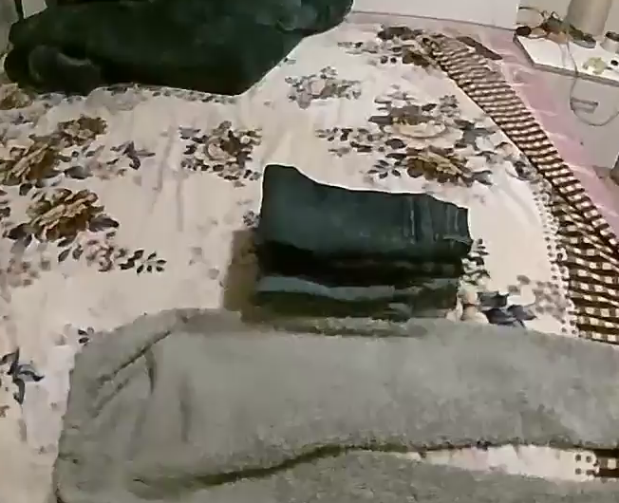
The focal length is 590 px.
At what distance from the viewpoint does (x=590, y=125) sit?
195.7 centimetres

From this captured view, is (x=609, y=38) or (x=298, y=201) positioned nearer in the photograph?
(x=298, y=201)

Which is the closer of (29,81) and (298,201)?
(298,201)

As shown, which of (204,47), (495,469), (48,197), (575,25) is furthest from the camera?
(575,25)

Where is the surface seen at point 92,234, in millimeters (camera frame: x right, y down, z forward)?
(-409, -45, 1060)

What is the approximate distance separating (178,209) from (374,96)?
632 mm

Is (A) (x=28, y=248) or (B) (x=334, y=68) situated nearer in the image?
(A) (x=28, y=248)

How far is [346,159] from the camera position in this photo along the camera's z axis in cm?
124.8

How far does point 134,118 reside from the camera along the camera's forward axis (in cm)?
136.3

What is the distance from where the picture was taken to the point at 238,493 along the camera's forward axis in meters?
0.72

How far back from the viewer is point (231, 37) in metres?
1.50

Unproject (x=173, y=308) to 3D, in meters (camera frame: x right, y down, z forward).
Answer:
(-0.221, 0.089, 0.929)

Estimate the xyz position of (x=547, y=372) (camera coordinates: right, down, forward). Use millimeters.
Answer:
(373, 176, 844)

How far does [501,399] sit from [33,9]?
7.032 feet

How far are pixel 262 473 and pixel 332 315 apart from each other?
0.897 ft

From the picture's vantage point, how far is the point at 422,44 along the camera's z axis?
1752mm

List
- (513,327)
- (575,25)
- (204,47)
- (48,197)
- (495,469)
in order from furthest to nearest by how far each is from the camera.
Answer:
(575,25) → (204,47) → (48,197) → (513,327) → (495,469)

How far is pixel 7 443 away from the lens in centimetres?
74.7

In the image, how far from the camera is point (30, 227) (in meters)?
1.07

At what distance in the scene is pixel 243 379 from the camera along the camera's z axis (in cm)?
83.7

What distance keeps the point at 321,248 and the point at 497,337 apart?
32.3 centimetres

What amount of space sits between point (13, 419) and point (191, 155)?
2.243 ft

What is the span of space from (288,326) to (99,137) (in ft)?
2.39
